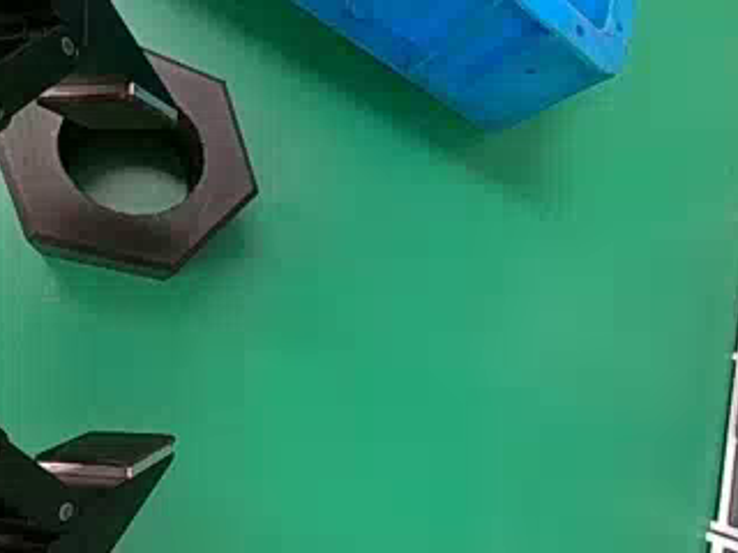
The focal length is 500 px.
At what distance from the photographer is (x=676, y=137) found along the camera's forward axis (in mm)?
451

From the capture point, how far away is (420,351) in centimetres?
30.8

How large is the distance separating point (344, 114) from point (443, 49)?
0.068 metres

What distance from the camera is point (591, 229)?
0.387 meters

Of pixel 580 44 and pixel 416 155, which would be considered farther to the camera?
pixel 416 155

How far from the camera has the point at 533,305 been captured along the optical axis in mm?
353

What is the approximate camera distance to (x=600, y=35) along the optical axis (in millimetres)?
249

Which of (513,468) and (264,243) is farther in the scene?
(513,468)

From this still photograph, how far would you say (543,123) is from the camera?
0.372 m

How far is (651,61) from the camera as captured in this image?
0.442 meters

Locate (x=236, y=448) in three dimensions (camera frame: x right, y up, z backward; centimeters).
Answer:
(-6.6, -8.7, -25.5)

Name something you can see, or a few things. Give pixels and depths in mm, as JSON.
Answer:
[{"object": "nut", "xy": [224, 148], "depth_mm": 211}]

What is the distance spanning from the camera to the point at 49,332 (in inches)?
8.84

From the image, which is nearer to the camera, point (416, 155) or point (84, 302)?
point (84, 302)

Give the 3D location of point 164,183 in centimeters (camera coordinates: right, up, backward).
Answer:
(-9.9, 4.6, -25.0)

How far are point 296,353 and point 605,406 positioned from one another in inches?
10.12

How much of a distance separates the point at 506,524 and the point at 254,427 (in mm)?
188

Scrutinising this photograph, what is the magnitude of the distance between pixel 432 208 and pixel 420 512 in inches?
7.45
